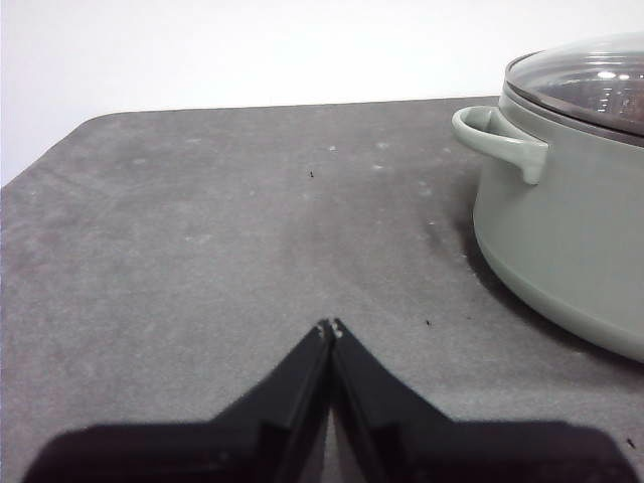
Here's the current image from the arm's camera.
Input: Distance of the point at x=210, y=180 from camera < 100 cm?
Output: yep
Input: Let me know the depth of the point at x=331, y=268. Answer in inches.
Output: about 14.1 in
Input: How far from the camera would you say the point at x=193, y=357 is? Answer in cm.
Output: about 28.2 cm
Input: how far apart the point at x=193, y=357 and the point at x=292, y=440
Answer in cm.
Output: about 22.3 cm
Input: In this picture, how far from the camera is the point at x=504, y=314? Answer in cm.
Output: about 30.9 cm
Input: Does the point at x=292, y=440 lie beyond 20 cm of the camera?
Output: nope
